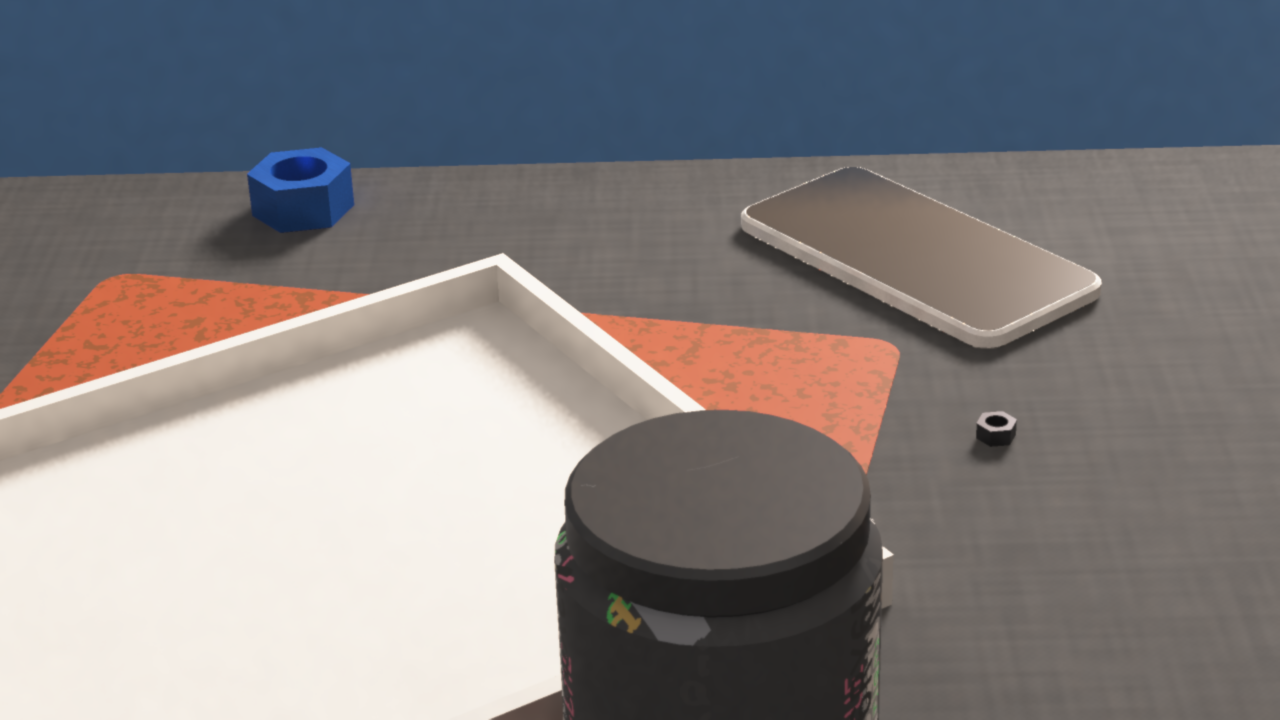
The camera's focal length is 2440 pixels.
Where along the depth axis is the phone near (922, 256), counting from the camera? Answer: 98.8 cm
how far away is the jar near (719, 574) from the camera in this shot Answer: 61.4 cm
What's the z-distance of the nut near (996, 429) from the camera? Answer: 87.4 cm
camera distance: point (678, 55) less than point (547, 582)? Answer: No
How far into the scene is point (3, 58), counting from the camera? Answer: 137.7 cm
